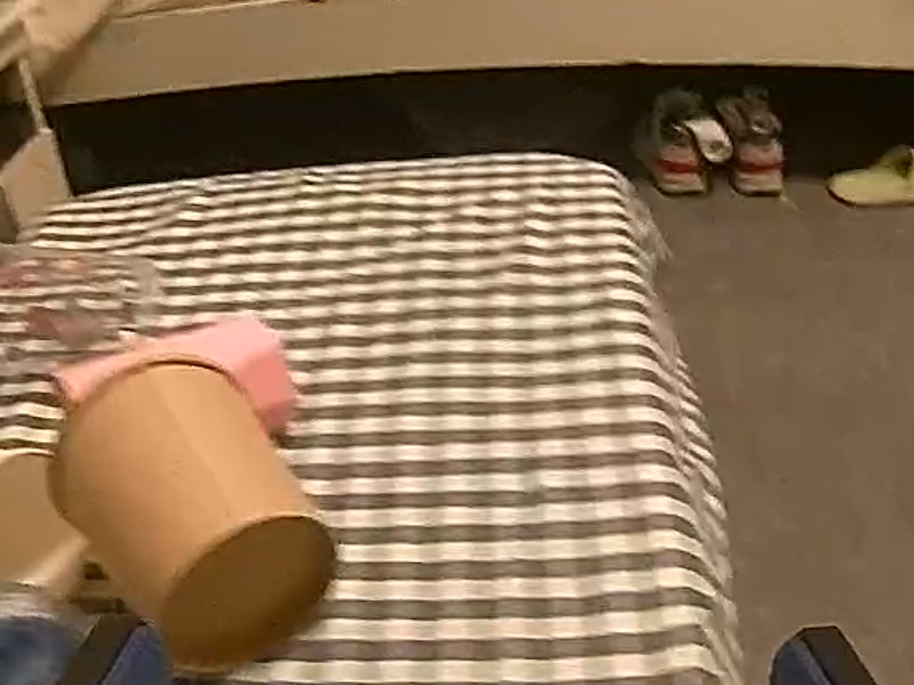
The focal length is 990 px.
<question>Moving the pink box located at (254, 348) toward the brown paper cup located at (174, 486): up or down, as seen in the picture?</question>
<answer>Down</answer>
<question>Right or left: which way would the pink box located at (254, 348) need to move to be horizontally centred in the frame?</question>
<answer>Right</answer>
